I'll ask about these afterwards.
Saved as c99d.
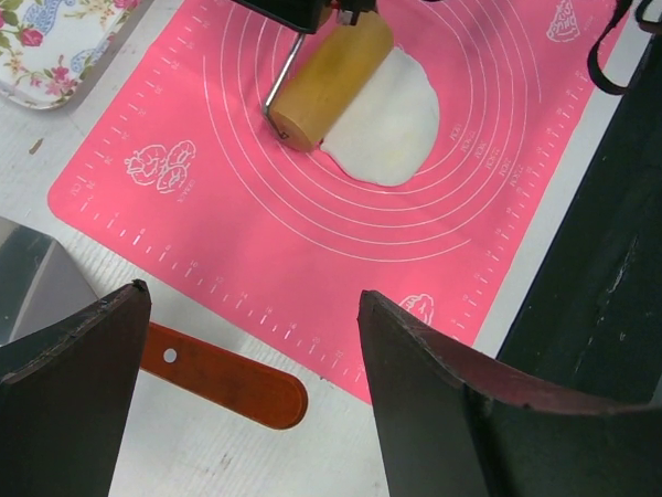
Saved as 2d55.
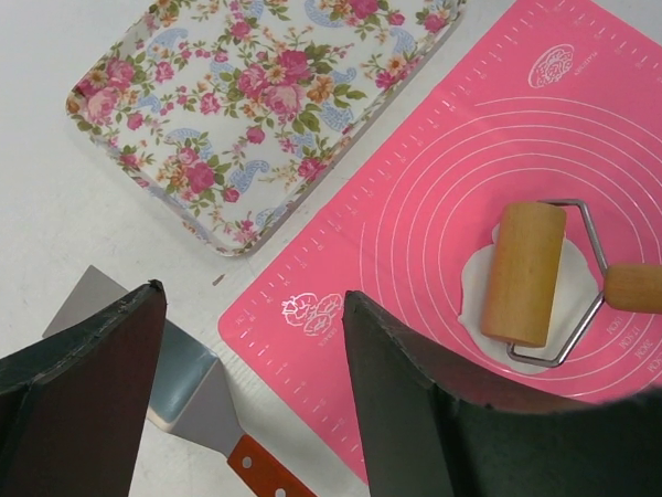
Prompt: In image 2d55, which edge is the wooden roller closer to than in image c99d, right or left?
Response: right

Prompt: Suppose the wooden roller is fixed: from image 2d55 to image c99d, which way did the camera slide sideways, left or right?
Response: right

